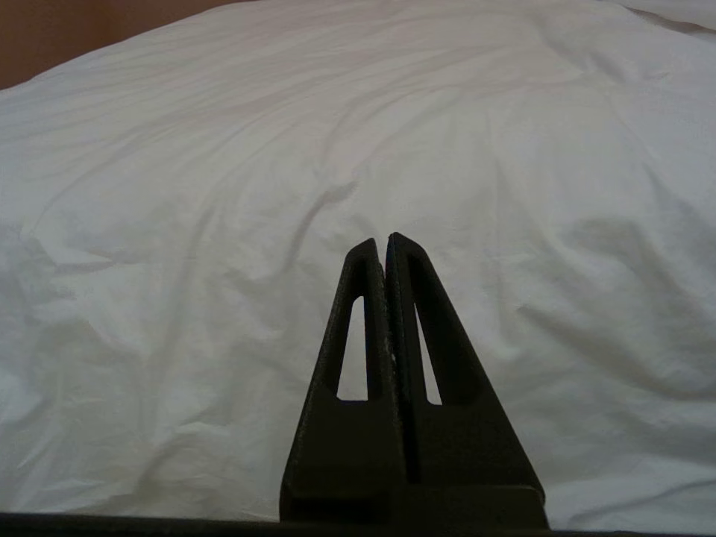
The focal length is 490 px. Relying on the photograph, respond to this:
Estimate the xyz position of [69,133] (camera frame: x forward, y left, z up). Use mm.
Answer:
(593, 360, 169)

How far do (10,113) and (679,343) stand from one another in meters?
0.842

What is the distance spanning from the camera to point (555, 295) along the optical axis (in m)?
0.428

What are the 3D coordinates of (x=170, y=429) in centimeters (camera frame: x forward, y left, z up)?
(45.3, 17.8, -15.3)

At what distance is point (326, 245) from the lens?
444 millimetres

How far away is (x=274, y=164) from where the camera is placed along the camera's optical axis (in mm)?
475

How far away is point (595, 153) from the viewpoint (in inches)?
17.64

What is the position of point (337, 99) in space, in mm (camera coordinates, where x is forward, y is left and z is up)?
(583, 25, 202)

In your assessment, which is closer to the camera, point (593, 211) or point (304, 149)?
point (593, 211)

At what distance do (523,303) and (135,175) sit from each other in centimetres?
39.8

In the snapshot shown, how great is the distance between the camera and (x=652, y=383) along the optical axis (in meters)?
0.448

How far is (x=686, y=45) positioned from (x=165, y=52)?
0.889 metres

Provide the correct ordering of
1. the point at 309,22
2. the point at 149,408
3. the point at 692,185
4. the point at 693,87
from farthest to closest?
the point at 309,22 → the point at 693,87 → the point at 149,408 → the point at 692,185

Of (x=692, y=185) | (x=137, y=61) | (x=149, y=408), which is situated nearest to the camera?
(x=692, y=185)

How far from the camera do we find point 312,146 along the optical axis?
1.609 feet

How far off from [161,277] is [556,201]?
1.194 feet

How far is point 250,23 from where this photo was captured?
3.932 ft

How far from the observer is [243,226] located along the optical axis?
449 mm

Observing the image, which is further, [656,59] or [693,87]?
[656,59]

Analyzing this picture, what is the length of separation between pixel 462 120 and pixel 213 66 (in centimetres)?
51.5

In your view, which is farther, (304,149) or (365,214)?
(304,149)

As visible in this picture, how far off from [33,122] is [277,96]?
32.2 centimetres

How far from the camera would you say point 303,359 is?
45.7 centimetres
